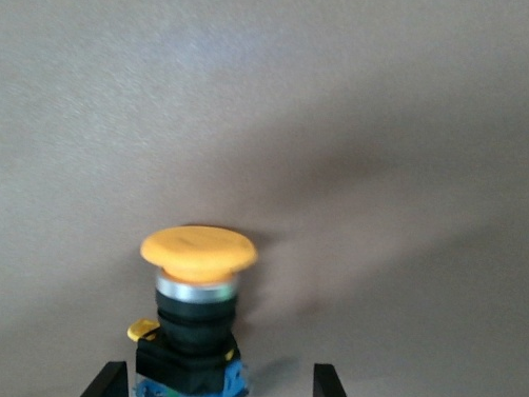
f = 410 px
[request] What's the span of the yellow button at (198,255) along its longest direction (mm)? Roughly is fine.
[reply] 42 mm
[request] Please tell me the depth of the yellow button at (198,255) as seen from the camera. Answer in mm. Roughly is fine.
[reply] 141 mm
